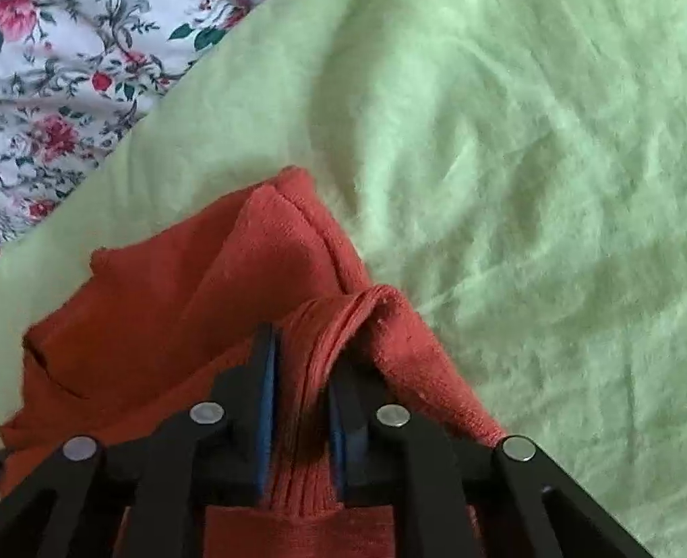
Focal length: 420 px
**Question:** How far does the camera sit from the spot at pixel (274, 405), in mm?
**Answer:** 98 mm, roughly.

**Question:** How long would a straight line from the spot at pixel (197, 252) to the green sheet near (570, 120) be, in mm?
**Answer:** roughly 158 mm

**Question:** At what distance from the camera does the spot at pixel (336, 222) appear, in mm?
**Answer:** I'd say 139 mm.

